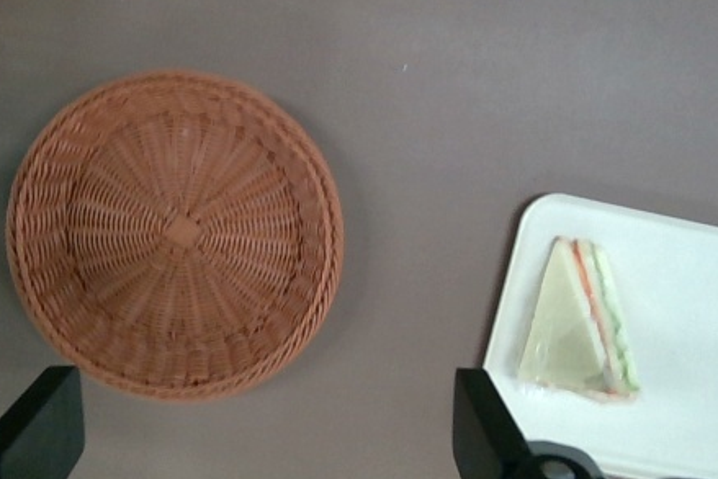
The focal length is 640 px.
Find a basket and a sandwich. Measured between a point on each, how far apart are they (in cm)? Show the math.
Basket: pixel (175, 231), depth ≈ 58.6 cm
Sandwich: pixel (574, 352), depth ≈ 61.1 cm
Offset across the image ≈ 39.8 cm
Depth offset = 61.1 - 58.6 = 2.5 cm
Straight-line distance = sqrt(offset across the image^2 + depth offset^2) = sqrt(39.8^2 + 2.5^2) = 39.9 cm
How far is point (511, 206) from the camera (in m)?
0.601
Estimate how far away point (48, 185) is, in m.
0.554
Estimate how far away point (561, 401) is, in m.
0.621
